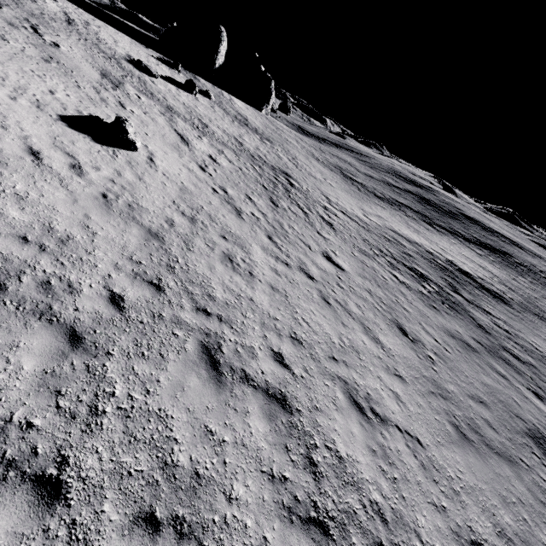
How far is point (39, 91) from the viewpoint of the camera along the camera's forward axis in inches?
429

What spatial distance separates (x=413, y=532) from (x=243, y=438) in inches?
153

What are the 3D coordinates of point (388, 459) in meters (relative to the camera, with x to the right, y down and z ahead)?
(2.73, 4.41, 6.45)

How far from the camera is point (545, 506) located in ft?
25.2

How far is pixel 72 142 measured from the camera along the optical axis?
955cm

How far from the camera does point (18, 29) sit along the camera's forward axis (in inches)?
562

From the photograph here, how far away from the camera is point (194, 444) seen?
184 inches

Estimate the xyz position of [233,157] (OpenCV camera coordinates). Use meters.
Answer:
(-2.90, -8.44, 19.94)

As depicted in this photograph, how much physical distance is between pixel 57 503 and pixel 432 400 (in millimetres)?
9918

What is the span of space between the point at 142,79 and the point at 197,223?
19196 millimetres

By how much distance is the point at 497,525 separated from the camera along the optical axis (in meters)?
6.51

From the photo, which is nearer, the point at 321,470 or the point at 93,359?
the point at 93,359

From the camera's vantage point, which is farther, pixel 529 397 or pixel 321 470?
pixel 529 397

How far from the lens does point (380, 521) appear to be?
5250 mm

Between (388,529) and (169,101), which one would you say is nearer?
(388,529)

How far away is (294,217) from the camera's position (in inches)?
655

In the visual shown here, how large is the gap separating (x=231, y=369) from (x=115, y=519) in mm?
3022

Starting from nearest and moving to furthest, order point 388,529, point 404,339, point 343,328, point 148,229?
point 388,529
point 148,229
point 343,328
point 404,339

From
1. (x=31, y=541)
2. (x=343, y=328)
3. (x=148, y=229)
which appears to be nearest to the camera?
(x=31, y=541)

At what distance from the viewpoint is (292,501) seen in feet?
15.8

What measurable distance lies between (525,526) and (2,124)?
59.2 feet

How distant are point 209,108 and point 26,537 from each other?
32992mm

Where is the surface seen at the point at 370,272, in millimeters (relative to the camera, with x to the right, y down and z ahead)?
(5638, -25, 15758)
